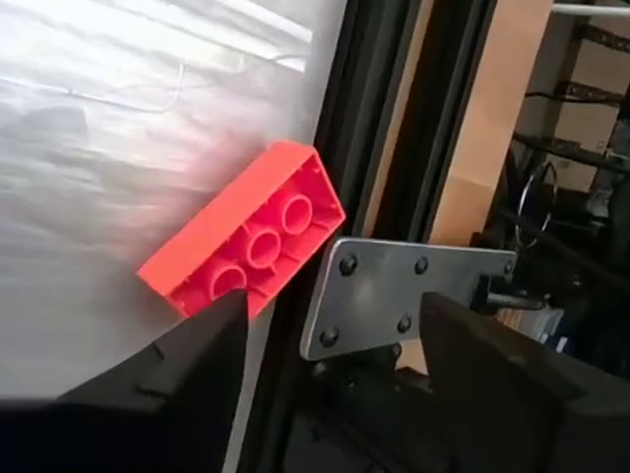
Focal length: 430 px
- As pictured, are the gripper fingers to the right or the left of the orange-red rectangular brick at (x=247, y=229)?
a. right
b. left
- a
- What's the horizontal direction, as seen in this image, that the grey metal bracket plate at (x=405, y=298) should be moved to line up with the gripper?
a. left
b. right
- a
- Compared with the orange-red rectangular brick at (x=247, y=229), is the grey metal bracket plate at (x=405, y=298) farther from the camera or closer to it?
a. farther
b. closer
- a
